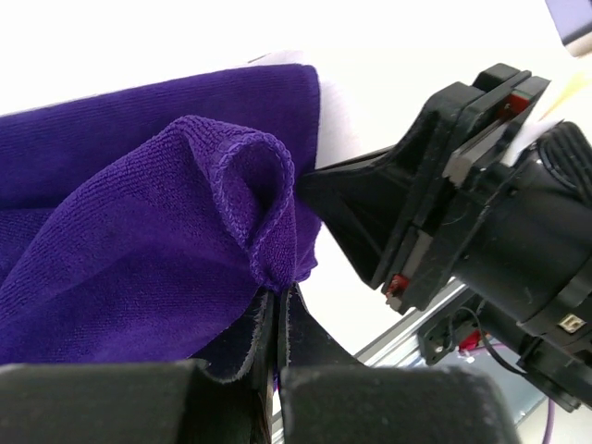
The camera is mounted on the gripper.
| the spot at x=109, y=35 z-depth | 5.8 inches |
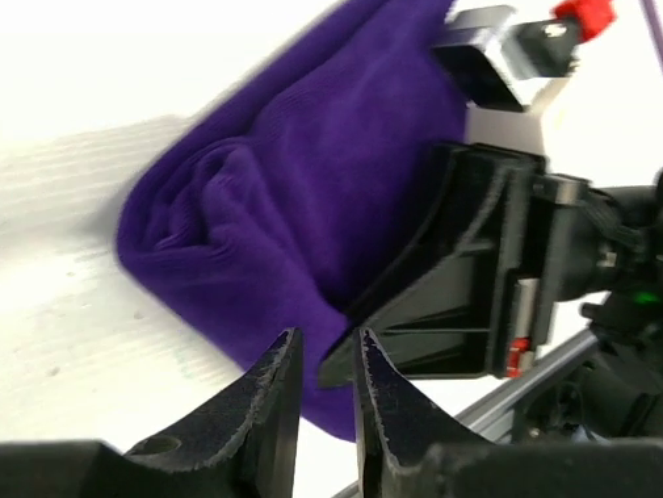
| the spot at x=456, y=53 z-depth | 8.8 inches |
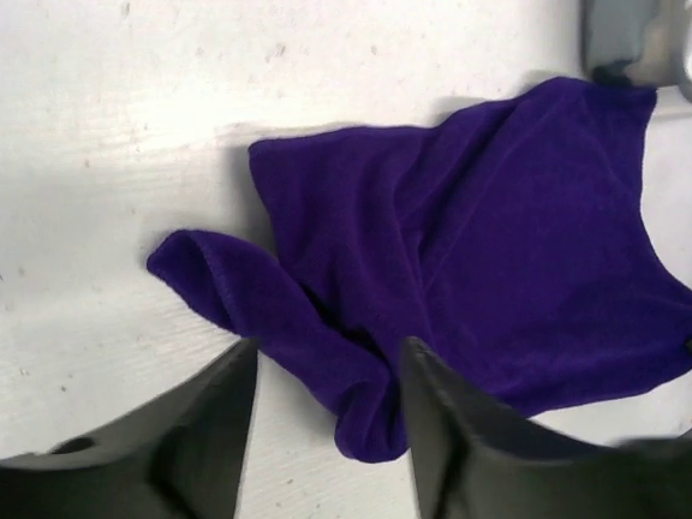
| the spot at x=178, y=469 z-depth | 3.2 inches |
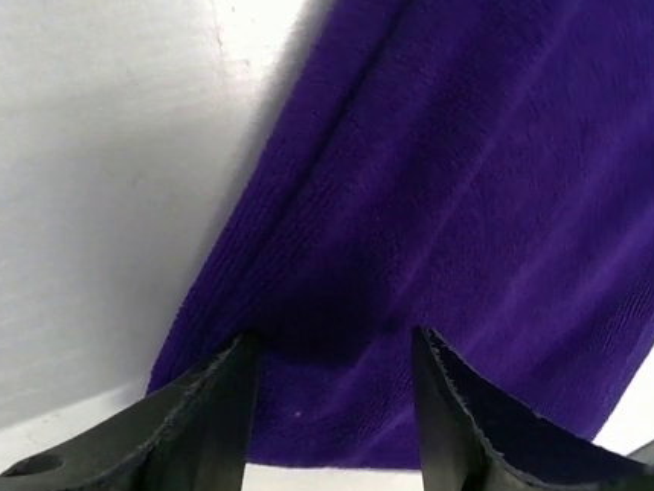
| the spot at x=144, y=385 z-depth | 5.9 inches |
